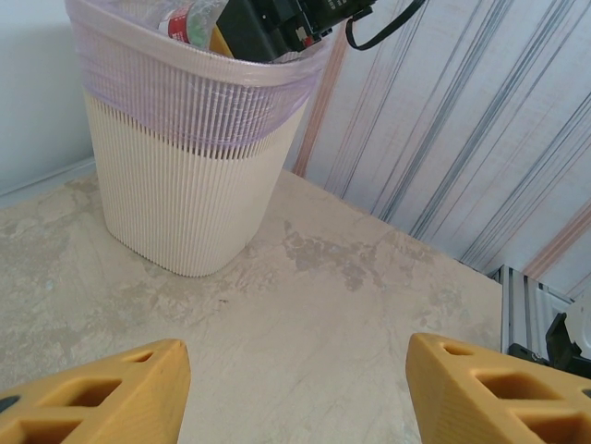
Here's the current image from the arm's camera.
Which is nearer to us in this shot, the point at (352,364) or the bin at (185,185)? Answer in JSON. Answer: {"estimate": "bin at (185,185)"}
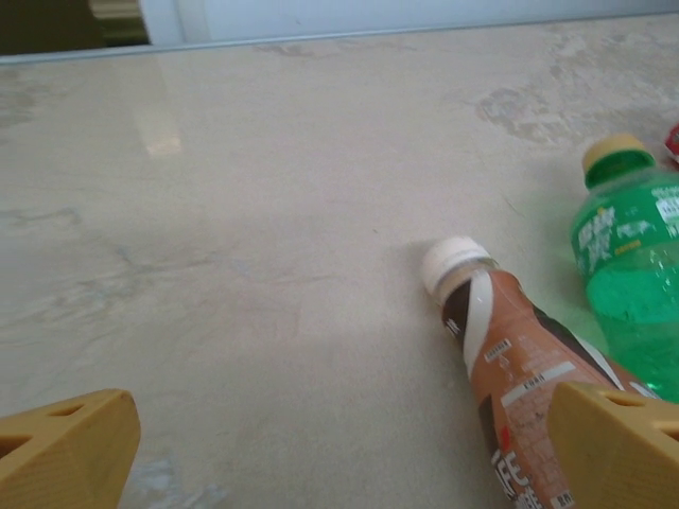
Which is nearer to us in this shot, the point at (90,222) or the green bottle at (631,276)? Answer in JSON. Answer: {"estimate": "green bottle at (631,276)"}
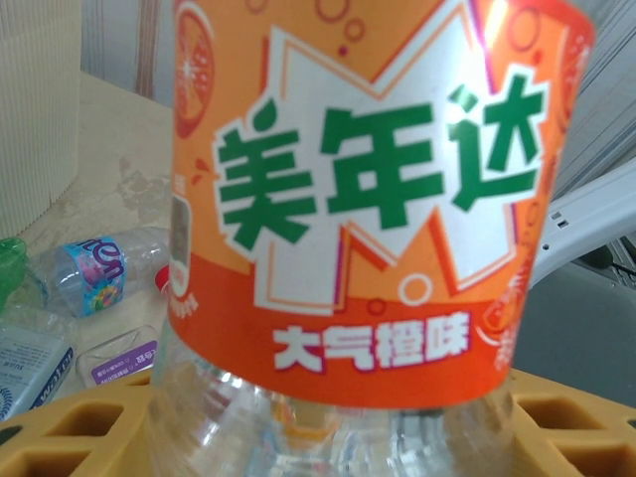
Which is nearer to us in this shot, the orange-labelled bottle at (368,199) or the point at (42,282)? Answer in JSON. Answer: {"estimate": "orange-labelled bottle at (368,199)"}
